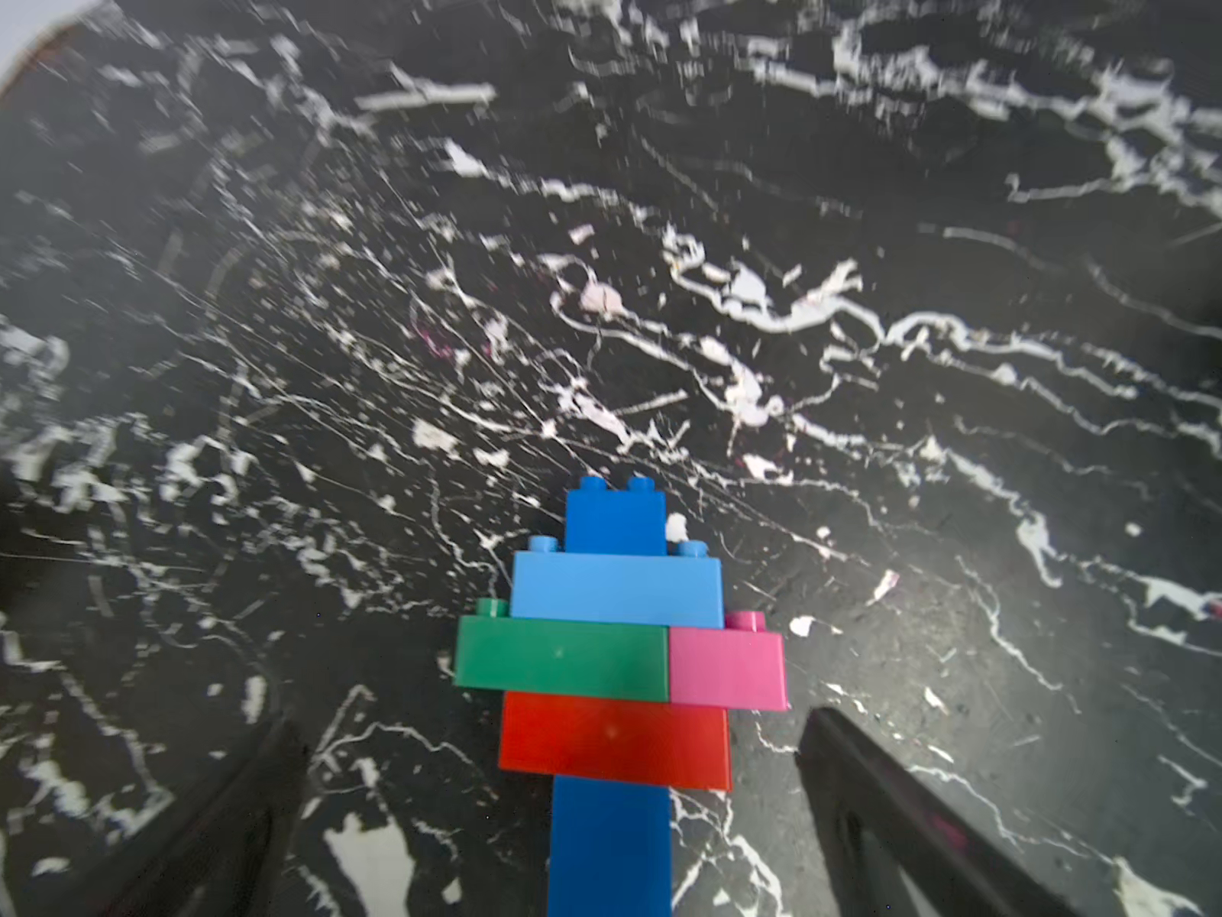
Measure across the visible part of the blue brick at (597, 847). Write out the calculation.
Physical size ≈ 3.2 cm
Opposite edges: (550, 846), (671, 850)
Size in pixels = sqrt((671 - 550)^2 + (850 - 846)^2) = 121 px
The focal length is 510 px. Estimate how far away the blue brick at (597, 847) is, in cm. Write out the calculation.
Distance = focal length * physical size / size in pixels = 510 * 3.2 / 121 = 13.5 cm
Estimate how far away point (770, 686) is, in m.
0.141
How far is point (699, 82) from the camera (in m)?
0.262
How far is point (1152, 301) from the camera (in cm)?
19.3
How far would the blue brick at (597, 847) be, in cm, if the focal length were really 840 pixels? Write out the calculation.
Distance = focal length * physical size / size in pixels = 840 * 3.2 / 121 = 22.2 cm
